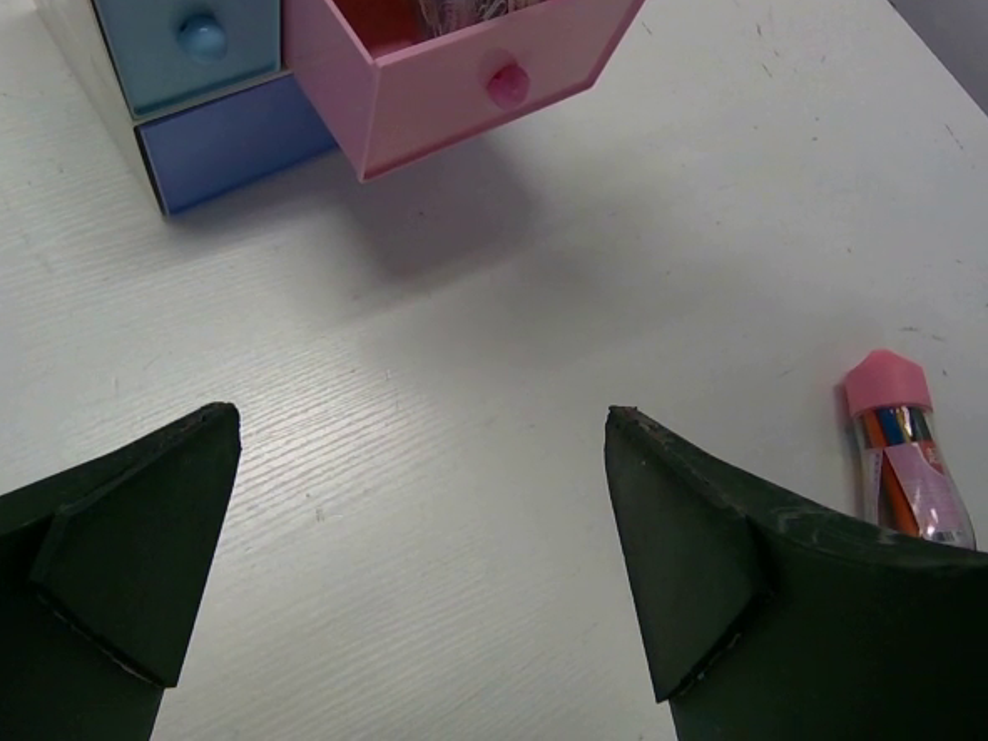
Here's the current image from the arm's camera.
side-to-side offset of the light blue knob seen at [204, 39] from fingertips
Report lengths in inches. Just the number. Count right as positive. -4
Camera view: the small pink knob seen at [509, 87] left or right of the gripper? right
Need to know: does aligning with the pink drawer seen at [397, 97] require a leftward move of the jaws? yes
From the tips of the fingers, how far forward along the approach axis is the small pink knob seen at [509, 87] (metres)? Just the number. 0.20
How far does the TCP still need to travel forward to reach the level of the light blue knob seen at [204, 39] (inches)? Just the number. 7
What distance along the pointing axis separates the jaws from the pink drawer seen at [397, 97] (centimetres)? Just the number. 16
